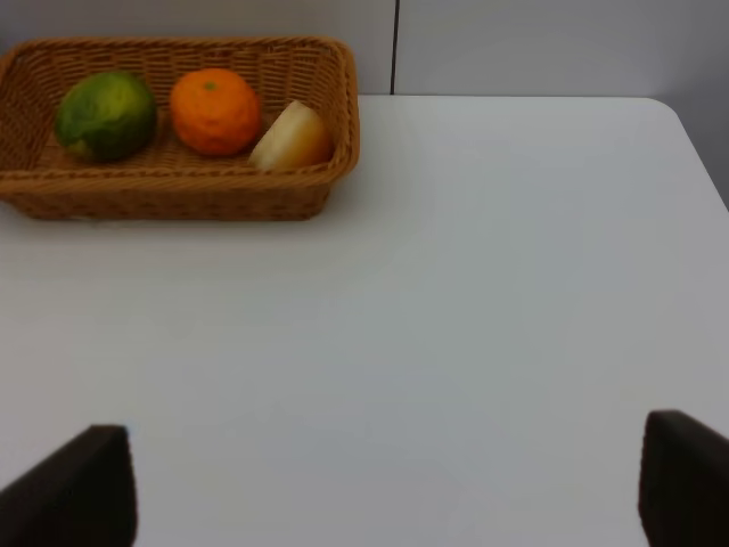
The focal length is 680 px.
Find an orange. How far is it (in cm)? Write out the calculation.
Location: (213, 105)
Edges: (171, 112), (260, 112)
Span in pixels = 260 - 171 = 89 px
Actual span: about 7.0 cm
Depth = focal length * actual span / span in pixels = 680 * 7.0 / 89 = 53.5 cm
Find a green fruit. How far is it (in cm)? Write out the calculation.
Location: (107, 113)
Edges: (105, 73), (105, 160)
Span in pixels = 160 - 73 = 87 px
Actual span: about 6.6 cm
Depth = focal length * actual span / span in pixels = 680 * 6.6 / 87 = 51.6 cm
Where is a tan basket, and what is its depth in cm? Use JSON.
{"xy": [165, 181], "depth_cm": 47.5}
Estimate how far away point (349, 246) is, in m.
0.532
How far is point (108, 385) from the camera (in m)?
0.441
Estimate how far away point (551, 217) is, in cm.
55.9
